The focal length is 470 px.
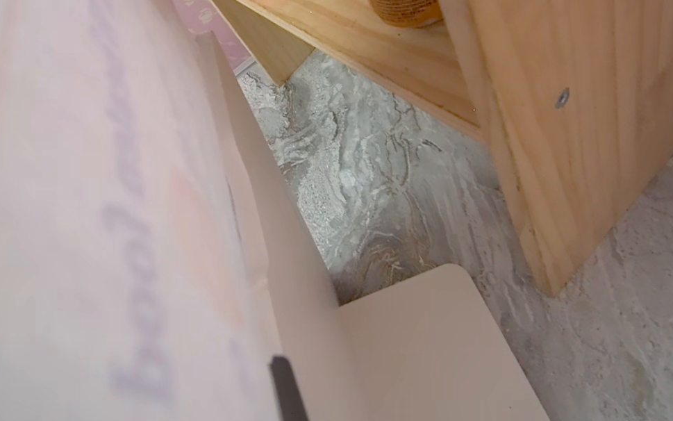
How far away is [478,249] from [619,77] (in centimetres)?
20.4

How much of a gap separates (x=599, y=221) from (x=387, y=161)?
0.645ft

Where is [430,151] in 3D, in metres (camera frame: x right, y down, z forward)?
(0.092, -0.060, 0.499)

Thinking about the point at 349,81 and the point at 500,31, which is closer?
the point at 500,31

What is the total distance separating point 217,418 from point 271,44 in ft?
1.773

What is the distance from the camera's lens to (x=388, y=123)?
53.2 cm

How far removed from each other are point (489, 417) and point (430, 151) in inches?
8.68

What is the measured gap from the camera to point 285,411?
85mm

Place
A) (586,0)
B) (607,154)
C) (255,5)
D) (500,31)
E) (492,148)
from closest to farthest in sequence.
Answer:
1. (500,31)
2. (586,0)
3. (492,148)
4. (607,154)
5. (255,5)

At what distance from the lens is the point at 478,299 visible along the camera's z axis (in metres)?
0.427

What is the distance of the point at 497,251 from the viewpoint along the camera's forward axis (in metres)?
0.438

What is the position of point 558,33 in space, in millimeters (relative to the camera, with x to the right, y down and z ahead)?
(91, -70, 203)

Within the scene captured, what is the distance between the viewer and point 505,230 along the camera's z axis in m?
0.442

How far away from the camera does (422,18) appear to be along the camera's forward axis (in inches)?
10.41

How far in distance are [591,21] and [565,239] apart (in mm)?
168

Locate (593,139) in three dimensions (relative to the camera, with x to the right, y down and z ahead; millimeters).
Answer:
(142, -40, 290)

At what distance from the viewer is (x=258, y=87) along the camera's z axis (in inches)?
25.22

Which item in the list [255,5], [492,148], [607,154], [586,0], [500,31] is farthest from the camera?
[255,5]

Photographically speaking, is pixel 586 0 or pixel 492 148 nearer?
pixel 586 0

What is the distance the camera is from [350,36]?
0.990 feet

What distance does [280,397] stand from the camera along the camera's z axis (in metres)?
0.088

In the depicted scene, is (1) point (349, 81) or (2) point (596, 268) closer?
(2) point (596, 268)
